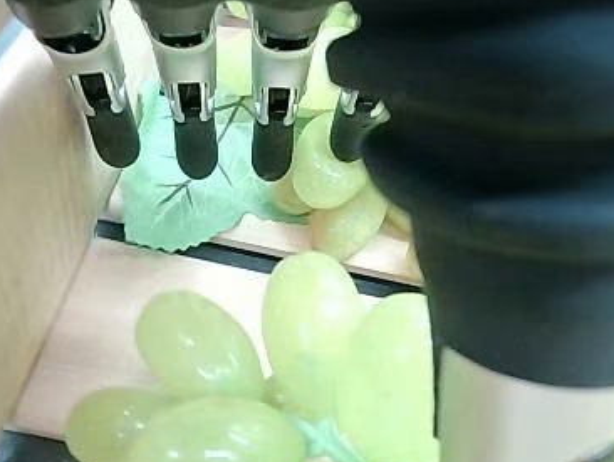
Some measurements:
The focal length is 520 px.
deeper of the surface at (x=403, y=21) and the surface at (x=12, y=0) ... The surface at (x=12, y=0).
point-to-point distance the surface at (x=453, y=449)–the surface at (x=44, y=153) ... 5.2 in.
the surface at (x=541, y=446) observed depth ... 2.5 in.
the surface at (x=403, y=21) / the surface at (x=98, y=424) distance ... 5.1 in.
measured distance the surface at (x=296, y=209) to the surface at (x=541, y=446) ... 6.2 in.
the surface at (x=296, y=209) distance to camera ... 8.4 in.
